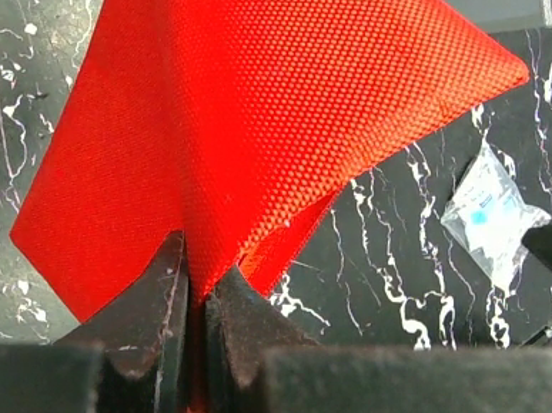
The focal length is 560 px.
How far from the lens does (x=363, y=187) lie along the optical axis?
46.8 centimetres

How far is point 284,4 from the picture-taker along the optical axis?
115mm

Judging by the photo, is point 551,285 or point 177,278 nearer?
point 177,278

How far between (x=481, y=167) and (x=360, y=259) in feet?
0.516

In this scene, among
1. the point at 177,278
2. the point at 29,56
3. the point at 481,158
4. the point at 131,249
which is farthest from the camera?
the point at 481,158

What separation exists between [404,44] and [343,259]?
36.6 cm

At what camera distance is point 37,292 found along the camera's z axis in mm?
331

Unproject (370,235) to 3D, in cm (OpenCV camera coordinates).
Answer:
(7.7, 2.4, 48.0)

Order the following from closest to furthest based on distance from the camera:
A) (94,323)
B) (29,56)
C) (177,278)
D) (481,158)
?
1. (94,323)
2. (177,278)
3. (29,56)
4. (481,158)

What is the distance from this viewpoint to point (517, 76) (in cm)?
11.1

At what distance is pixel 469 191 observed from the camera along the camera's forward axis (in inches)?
21.06

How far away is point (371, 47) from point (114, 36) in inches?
2.90

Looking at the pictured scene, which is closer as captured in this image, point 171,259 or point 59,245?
point 171,259

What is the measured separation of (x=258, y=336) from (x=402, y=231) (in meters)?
0.435

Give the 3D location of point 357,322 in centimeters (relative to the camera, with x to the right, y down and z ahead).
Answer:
(6.7, 9.7, 48.8)

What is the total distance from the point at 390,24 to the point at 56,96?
25.8 cm

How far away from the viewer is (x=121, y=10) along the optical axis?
0.144 metres

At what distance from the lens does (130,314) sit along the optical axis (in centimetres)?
8.8

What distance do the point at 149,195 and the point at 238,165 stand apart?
41mm

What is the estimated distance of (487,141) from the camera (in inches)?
21.45

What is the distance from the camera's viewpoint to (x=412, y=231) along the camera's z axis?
509 mm

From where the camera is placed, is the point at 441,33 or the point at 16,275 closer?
the point at 441,33

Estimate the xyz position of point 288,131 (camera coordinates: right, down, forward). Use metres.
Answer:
(0.002, -0.014, 0.107)
